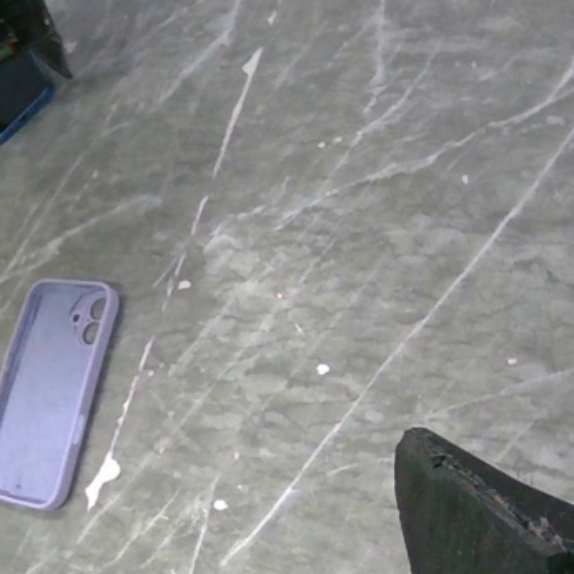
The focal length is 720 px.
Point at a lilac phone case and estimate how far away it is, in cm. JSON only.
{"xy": [55, 356], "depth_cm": 49.2}
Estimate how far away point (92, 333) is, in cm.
48.5
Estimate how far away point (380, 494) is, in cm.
36.8
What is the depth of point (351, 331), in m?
0.402
